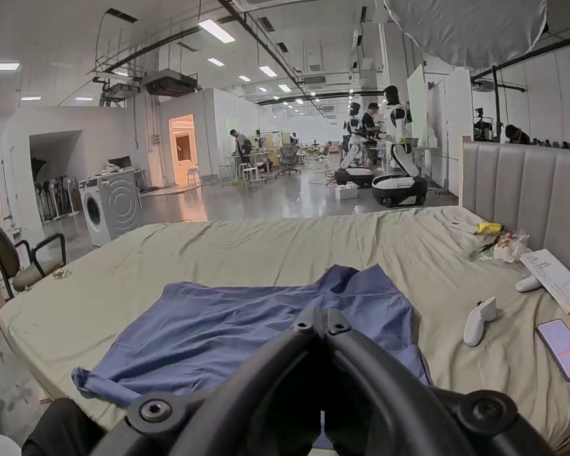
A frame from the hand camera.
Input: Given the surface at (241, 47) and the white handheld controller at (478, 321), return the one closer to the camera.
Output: The white handheld controller at (478, 321).
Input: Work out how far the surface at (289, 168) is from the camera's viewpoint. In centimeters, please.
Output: Its depth is about 642.4 centimeters.
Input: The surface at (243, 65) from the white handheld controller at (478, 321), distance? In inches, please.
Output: Looks like 337.0 inches.
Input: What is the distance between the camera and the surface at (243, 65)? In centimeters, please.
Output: 669.2 centimeters, roughly.
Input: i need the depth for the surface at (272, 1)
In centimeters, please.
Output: Looks like 260.8 centimeters.
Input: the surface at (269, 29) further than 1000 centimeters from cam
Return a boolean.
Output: False
